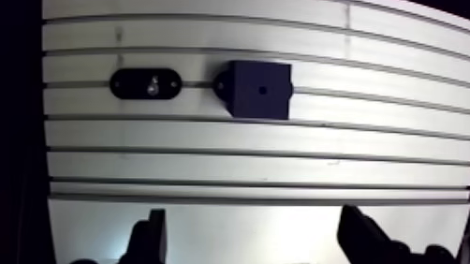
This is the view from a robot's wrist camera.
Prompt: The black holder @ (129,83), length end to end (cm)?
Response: 10.7 cm

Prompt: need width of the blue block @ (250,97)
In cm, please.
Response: 7.4 cm

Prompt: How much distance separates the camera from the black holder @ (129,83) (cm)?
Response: 49.8 cm

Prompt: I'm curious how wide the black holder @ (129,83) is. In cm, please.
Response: 4.5 cm

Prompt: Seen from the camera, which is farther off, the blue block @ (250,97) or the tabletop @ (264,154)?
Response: the tabletop

